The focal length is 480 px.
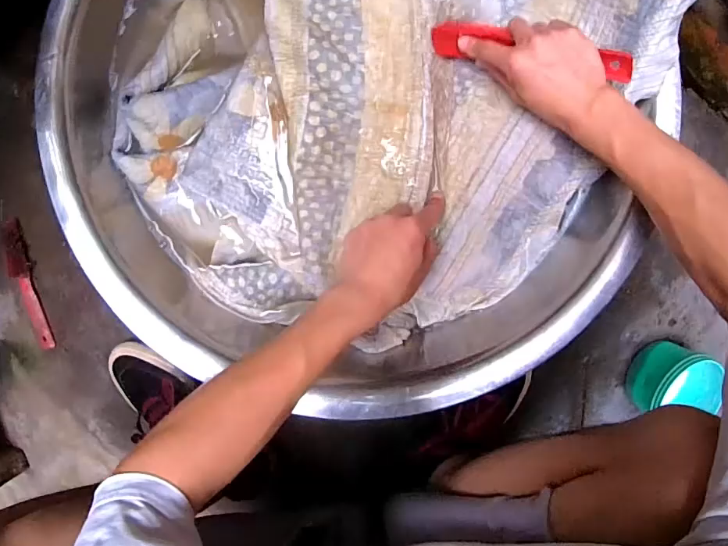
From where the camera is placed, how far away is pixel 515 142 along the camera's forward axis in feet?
1.51

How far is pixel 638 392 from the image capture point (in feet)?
2.06

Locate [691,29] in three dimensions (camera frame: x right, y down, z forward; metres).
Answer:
(0.528, -0.353, 0.553)

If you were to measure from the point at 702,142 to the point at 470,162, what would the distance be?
0.44 metres

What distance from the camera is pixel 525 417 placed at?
26.91 inches

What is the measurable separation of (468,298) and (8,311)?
0.69 metres

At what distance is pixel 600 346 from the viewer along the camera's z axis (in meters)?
0.65

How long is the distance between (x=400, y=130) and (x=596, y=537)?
414 millimetres

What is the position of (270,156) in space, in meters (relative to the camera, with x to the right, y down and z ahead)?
(-0.098, -0.119, 0.479)

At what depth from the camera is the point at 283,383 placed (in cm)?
35.2

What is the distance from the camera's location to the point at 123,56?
1.497ft

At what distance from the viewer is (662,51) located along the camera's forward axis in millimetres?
365

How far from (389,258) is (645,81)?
0.30 m

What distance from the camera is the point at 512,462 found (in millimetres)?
395

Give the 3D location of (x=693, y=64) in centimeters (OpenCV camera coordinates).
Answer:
(51.4, -29.1, 55.6)

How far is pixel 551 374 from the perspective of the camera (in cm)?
67.3
